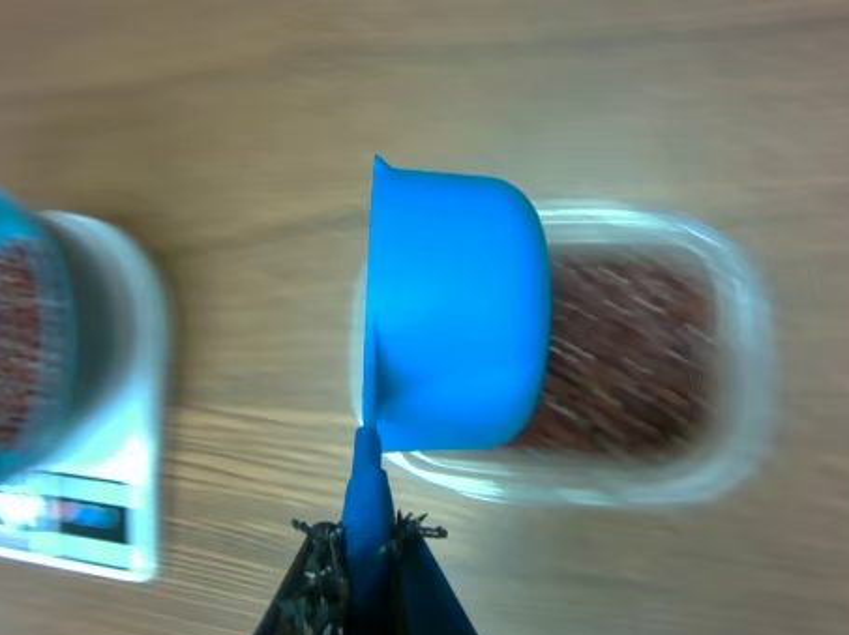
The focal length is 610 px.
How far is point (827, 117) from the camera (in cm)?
28.3
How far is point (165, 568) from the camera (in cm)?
37.3
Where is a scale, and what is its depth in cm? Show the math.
Position in the image: (70, 517)
Endpoints: (45, 564), (112, 225)
Span in the image = √((112 - 45)² + (564 - 225)²) = 346 px
Actual span ≈ 21.8 cm
Depth = focal length × actual span / span in the image = 610 × 21.8 / 346 = 38.4 cm
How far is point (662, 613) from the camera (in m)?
0.293
